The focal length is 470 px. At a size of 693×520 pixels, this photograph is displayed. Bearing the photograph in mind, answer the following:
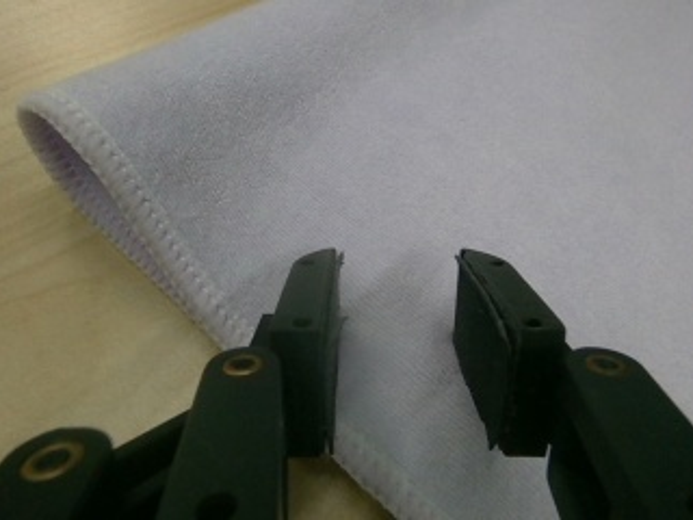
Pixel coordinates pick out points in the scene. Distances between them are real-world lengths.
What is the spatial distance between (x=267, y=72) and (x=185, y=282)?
3.08 inches

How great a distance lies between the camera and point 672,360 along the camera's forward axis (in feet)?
0.380

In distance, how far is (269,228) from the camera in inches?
4.23

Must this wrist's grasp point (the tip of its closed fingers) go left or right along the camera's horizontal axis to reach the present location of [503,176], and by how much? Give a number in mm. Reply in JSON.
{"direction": "right", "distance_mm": 37}

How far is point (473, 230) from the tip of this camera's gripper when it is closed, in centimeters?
3.0

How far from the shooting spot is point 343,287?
0.342 ft

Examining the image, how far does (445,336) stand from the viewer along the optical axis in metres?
0.101

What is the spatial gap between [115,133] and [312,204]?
0.046m

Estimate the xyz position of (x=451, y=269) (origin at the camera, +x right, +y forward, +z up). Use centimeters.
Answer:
(2.6, 11.5, -0.2)

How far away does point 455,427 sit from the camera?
9.1 centimetres

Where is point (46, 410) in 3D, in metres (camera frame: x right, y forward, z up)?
(-0.064, 0.101, -0.032)

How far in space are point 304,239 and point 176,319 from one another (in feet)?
0.112

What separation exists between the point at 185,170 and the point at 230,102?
0.124ft

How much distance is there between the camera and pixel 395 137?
14.2cm

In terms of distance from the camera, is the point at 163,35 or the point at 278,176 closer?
the point at 278,176

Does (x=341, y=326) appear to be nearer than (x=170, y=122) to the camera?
Yes

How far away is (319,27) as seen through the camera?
0.155 metres

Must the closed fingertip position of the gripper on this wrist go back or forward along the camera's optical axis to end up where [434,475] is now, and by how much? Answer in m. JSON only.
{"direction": "back", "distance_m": 0.027}

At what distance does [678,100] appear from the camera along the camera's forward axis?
0.198m

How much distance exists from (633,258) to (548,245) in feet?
0.100

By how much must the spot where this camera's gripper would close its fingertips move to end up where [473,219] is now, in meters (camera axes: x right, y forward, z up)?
(0.023, 0.015, 0.019)

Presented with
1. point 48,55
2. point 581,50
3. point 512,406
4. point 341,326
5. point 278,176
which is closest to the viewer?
point 512,406

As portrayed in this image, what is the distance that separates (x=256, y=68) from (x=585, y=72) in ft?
0.447

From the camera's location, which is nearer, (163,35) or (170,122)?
(170,122)

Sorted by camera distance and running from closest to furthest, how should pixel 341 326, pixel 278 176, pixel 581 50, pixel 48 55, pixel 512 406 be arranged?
pixel 512 406, pixel 341 326, pixel 278 176, pixel 48 55, pixel 581 50

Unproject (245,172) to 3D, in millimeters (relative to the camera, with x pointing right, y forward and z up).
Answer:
(-24, 112, 21)

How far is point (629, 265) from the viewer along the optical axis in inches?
5.34
